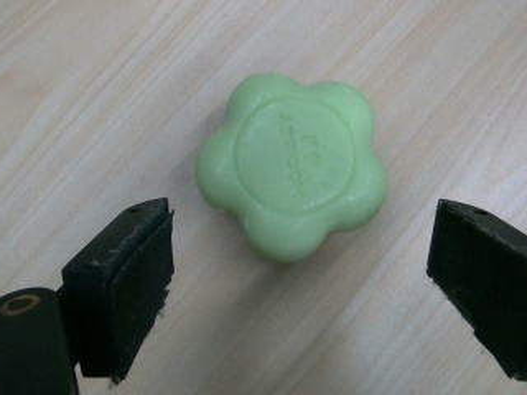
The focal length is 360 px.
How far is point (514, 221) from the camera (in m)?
0.147
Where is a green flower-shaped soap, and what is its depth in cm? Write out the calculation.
Pixel: (292, 175)
Opposite edges: (230, 95), (363, 223)
Apparent span = sqrt((363 - 230)^2 + (223 - 95)^2) = 185 px
Physical span: about 6.1 cm
Depth = focal length * physical span / apparent span = 360 * 6.1 / 185 = 11.9 cm
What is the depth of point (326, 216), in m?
0.112
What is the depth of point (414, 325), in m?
0.141
